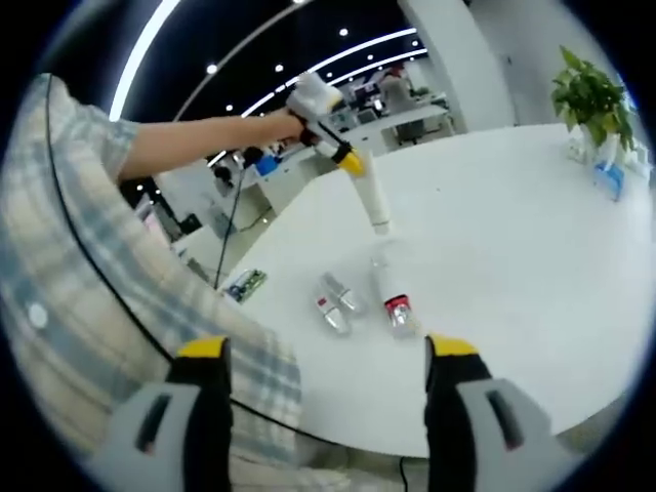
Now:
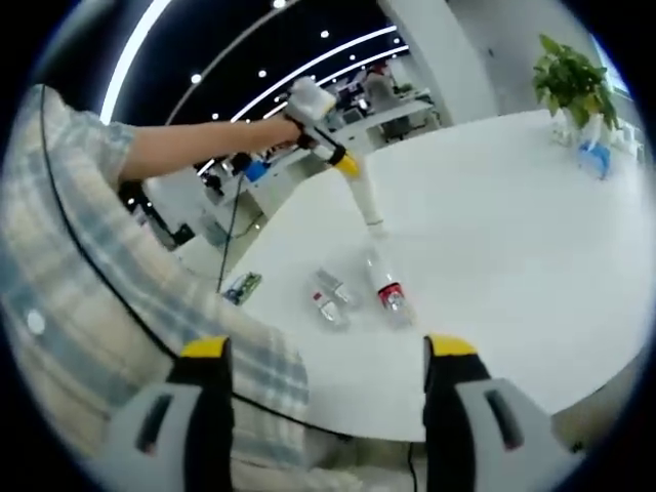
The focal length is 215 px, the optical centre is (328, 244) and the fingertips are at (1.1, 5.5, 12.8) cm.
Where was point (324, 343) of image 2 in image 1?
[327, 350]
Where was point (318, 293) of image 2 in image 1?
[323, 299]
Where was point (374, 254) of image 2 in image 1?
[381, 260]
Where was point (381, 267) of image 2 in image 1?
[388, 273]
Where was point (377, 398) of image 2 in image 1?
[377, 409]
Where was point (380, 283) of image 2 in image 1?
[387, 292]
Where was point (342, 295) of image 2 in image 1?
[348, 302]
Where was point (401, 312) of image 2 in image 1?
[406, 325]
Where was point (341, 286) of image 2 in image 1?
[348, 293]
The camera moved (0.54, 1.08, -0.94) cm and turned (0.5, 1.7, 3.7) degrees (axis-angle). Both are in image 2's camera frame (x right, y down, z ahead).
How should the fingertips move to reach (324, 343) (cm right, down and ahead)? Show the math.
In image 1: (327, 350)
Lens distortion: small
With the camera's turn undone = (327, 350) rotated by (-0.5, -1.7, -3.7) degrees = (328, 352)
Parallax in y = 352 - 343 = 9 px, too small to triangulate
Depth: about 31.3 cm
Right of the camera: about -0.6 cm
Down from the camera: about 15.7 cm
From the fingertips = (right, down, depth) - fingertips = (-0.6, 15.7, 31.3) - (1.1, 5.5, 12.8) = (-1.7, 10.2, 18.5) cm
Between the fingers? no
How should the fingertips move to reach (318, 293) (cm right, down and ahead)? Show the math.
In image 1: (323, 299)
Lens distortion: small
With the camera's turn undone = (323, 299) rotated by (-0.5, -1.7, -3.7) degrees = (320, 301)
Parallax in y = 301 - 293 = 8 px, too small to triangulate
Depth: about 37.2 cm
Right of the camera: about -1.8 cm
Down from the camera: about 8.7 cm
From the fingertips = (right, down, depth) - fingertips = (-1.8, 8.7, 37.2) - (1.1, 5.5, 12.8) = (-2.9, 3.2, 24.4) cm
Between the fingers? no
